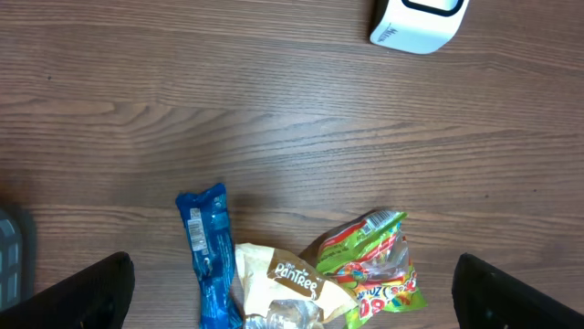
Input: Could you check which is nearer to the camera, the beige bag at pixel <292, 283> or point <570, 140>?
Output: The beige bag at pixel <292, 283>
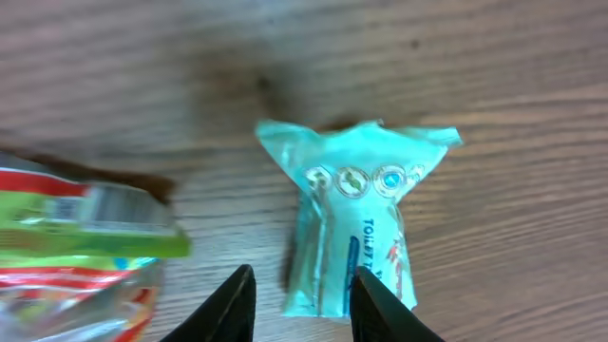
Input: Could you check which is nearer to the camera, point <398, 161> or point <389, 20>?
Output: Point <398, 161>
